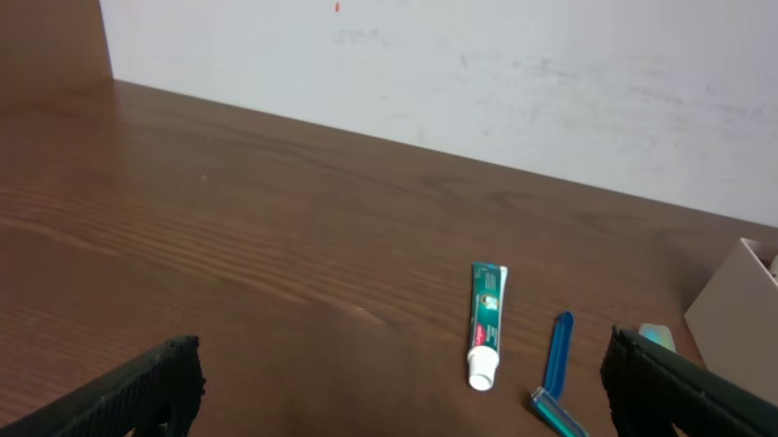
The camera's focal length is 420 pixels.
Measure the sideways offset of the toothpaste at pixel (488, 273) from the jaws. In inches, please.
From here, 3.2in right.
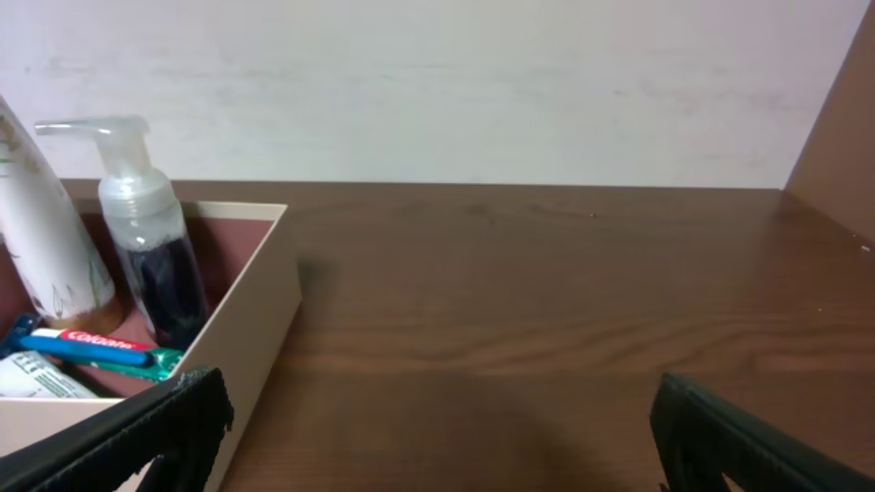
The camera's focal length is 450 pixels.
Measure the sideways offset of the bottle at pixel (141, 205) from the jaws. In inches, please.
From here, 7.4in left.
